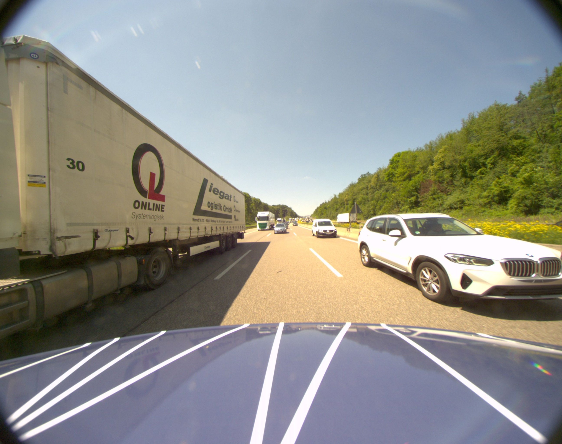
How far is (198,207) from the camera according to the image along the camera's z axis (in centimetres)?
716

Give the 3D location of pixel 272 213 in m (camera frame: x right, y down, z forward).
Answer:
(-2.46, -2.86, 51.66)

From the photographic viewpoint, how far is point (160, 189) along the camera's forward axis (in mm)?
5003

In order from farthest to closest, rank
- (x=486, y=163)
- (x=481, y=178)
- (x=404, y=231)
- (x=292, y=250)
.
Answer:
(x=486, y=163)
(x=481, y=178)
(x=292, y=250)
(x=404, y=231)

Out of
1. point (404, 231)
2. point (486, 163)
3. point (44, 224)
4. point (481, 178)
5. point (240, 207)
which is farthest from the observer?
point (486, 163)

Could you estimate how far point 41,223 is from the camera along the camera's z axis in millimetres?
2625

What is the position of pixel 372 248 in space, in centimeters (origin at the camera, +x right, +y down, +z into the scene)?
(269, 71, 586)

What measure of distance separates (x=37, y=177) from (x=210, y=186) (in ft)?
19.9

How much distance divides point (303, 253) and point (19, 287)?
9177 millimetres

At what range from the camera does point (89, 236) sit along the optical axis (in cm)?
316

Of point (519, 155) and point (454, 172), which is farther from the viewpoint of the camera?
point (454, 172)

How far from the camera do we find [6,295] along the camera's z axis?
2377 mm

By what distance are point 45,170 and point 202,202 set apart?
16.1 ft

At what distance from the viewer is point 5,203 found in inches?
87.9

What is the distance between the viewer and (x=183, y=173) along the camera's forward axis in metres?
6.26

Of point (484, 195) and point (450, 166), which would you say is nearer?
point (484, 195)

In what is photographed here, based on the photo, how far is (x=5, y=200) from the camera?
225 cm

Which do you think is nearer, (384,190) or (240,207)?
(240,207)

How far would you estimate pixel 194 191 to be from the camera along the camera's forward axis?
698cm

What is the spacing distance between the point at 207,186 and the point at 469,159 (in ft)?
211

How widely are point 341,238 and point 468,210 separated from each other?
30.8m

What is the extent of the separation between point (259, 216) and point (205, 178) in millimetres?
32473

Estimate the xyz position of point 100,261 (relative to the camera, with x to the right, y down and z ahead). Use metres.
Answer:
(-3.85, 0.78, 4.19)
